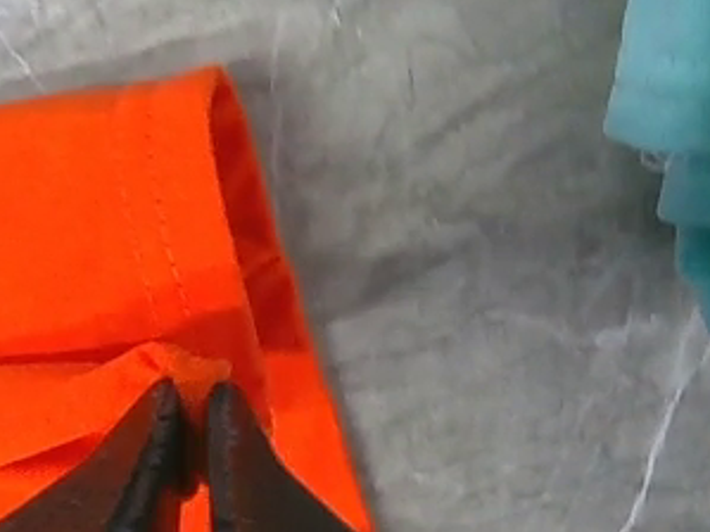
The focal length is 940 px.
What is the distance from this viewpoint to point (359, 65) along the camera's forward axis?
175 millimetres

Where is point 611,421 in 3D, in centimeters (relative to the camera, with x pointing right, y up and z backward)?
(5.1, -3.2, -19.7)

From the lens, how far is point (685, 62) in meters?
0.152

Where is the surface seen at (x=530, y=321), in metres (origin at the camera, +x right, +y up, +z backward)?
(0.034, -0.011, -0.191)

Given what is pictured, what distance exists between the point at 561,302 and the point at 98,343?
0.090 meters

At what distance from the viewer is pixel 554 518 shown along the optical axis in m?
0.205

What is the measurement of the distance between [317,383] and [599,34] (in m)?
0.083

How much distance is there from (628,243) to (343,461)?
71 millimetres

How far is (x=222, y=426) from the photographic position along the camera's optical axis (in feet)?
0.391

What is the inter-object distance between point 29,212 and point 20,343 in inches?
1.04

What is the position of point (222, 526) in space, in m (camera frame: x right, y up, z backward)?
(-0.013, -0.025, -0.088)

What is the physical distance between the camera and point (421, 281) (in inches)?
7.42

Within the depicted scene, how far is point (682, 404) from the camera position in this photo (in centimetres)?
19.6

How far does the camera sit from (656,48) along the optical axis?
154 millimetres

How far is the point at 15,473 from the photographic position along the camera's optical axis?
0.188 m

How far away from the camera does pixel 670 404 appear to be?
19.6 cm

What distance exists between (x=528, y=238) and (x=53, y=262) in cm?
9.0

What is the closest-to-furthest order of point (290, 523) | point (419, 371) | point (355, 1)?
point (290, 523), point (355, 1), point (419, 371)

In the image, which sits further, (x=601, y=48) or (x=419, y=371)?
(x=419, y=371)

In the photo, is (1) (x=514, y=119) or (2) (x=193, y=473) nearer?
(2) (x=193, y=473)

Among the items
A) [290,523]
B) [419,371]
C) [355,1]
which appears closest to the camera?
[290,523]

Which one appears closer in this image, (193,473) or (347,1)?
(193,473)

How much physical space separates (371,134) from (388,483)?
76 millimetres
